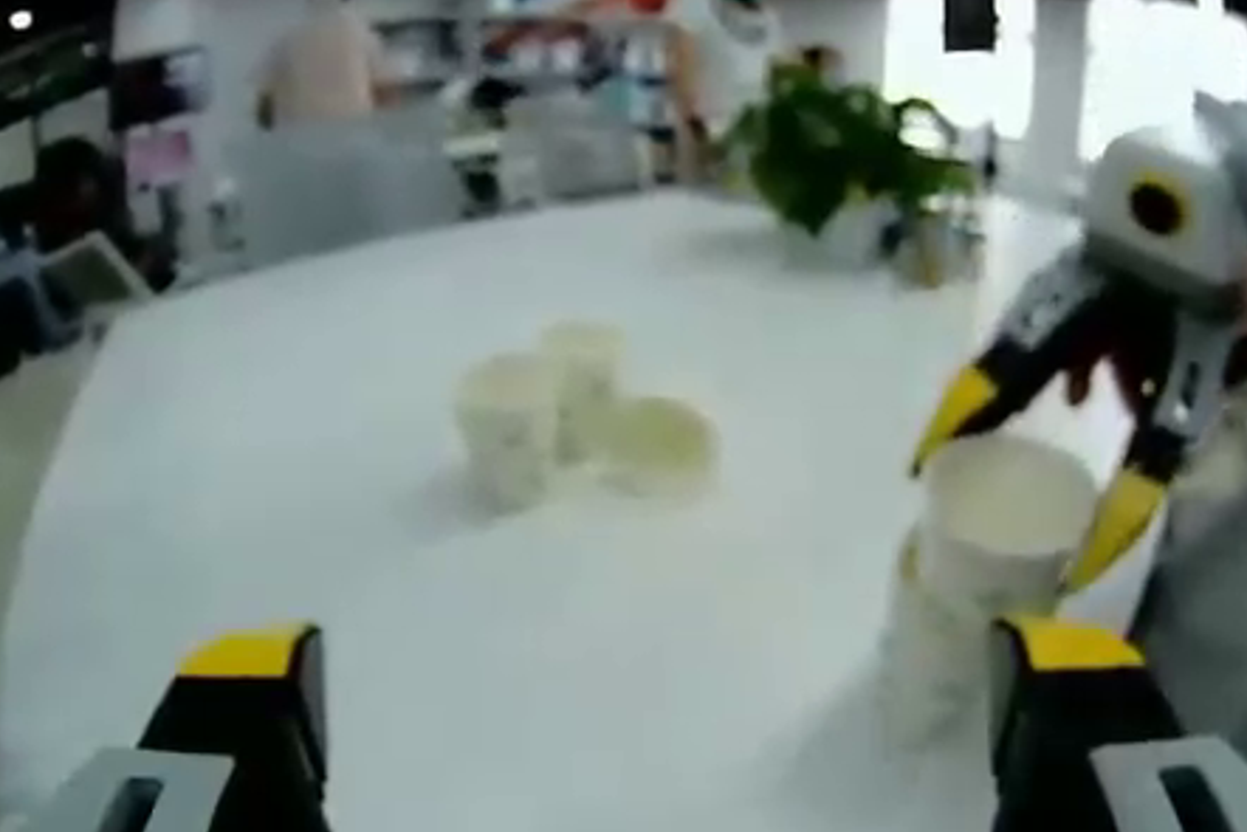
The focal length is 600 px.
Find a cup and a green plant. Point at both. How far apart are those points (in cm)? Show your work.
Cup: pixel (503, 393), depth ~ 35.8 cm
Green plant: pixel (822, 145), depth ~ 74.0 cm
Gap in the image plane ~ 45.5 cm
Depth gap = 74.0 - 35.8 = 38.2 cm
Total distance = sqrt(gap in the image plane**2 + depth gap**2) = sqrt(45.5**2 + 38.2**2) = 59.4 cm
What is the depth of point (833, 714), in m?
0.239
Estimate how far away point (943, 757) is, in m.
0.208
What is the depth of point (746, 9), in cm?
141.8
